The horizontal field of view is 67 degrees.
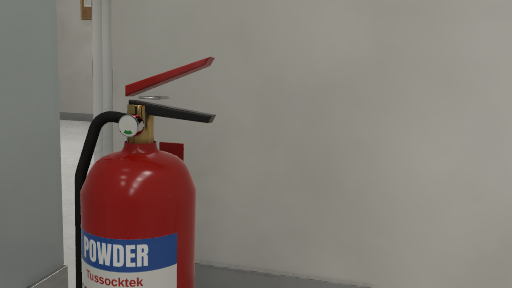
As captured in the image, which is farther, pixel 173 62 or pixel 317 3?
pixel 173 62

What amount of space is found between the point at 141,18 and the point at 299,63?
1.119ft

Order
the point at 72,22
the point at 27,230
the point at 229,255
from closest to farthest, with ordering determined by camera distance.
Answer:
the point at 27,230, the point at 229,255, the point at 72,22

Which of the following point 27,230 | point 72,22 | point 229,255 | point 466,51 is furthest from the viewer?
point 72,22

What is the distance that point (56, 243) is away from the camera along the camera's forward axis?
2.638 feet

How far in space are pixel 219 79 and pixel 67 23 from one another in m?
4.844

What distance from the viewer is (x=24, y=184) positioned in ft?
2.333

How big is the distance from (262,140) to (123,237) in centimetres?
38.5

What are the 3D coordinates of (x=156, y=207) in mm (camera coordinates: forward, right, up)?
(455, -117, -74)

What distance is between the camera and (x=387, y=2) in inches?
27.37

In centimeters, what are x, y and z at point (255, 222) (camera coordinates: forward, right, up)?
(80.2, -0.1, -16.2)

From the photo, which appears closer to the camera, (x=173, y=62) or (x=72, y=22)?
(x=173, y=62)

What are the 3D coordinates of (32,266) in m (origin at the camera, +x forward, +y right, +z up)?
(0.744, -0.428, -0.235)

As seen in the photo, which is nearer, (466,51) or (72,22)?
(466,51)

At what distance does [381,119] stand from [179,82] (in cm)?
40.7

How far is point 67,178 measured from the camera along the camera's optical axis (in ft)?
6.400

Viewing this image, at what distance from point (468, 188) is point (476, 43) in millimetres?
257

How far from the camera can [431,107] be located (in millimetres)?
701

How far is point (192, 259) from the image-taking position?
519mm

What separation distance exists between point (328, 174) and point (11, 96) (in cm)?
58.7

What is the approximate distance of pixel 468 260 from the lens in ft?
2.362

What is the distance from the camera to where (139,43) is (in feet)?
2.652

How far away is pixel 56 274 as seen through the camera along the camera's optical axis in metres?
0.796
